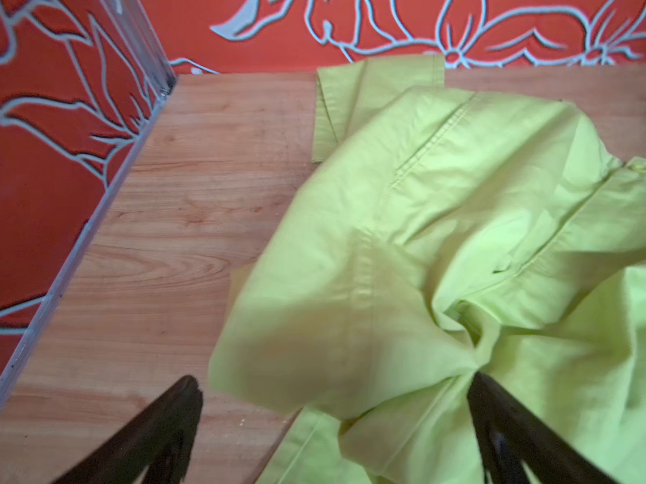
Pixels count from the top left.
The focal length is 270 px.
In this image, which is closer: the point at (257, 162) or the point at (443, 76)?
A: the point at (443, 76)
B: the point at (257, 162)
B
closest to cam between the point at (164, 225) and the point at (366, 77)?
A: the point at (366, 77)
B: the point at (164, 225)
B
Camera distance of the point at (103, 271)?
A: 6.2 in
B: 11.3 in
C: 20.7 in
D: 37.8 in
B
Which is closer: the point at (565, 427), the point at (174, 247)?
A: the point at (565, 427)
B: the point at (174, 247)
A
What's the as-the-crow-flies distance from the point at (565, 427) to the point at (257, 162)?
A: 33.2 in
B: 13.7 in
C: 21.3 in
B
